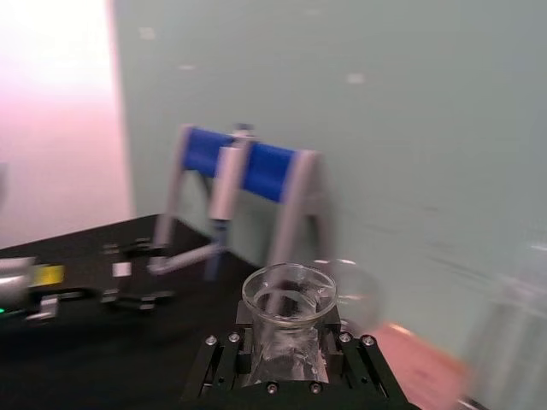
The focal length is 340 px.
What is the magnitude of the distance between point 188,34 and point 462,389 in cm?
73.8

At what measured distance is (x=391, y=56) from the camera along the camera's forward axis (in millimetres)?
393

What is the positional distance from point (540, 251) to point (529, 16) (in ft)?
0.71

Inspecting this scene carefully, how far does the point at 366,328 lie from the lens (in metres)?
0.43

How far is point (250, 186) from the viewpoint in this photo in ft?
1.54

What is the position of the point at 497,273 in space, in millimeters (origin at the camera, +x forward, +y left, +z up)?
(360, -244, -74)

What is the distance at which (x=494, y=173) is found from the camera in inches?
13.44

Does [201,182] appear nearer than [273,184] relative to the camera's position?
No

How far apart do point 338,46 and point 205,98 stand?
0.33 m

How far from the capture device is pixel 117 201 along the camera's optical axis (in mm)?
1095

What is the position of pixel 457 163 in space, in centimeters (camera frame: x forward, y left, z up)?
(36.5, -20.4, 4.6)

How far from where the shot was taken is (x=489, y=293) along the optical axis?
0.37 meters

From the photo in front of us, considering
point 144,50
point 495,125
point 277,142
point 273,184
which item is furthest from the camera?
point 144,50

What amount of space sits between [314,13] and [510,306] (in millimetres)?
430

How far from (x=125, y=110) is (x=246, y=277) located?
68.0 centimetres

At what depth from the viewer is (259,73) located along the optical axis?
0.56 metres

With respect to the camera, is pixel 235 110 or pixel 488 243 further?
pixel 235 110

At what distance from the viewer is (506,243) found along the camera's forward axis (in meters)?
0.35

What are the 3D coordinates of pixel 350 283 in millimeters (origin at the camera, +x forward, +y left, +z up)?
(464, -110, -108)

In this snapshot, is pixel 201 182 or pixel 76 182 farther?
pixel 76 182

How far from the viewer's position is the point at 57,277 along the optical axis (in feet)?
1.24

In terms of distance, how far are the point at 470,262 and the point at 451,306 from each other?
6.3 centimetres

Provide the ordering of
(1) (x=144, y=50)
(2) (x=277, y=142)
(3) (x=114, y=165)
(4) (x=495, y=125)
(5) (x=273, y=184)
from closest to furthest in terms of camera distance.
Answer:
1. (4) (x=495, y=125)
2. (5) (x=273, y=184)
3. (2) (x=277, y=142)
4. (1) (x=144, y=50)
5. (3) (x=114, y=165)
